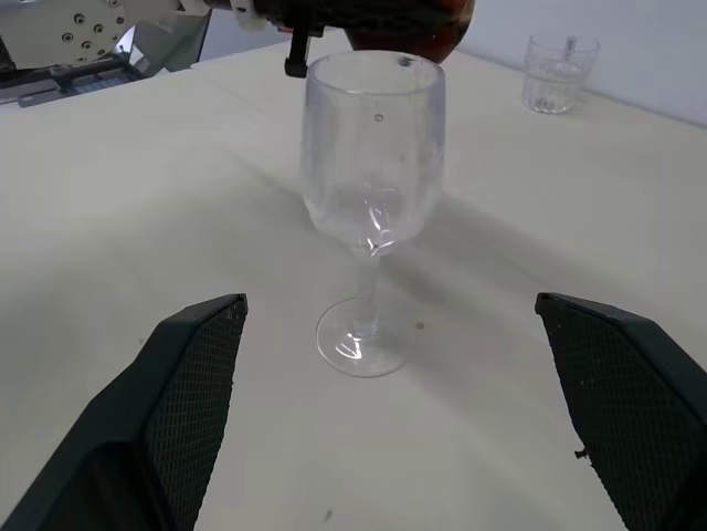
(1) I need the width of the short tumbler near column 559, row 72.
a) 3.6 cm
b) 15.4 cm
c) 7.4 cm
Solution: c
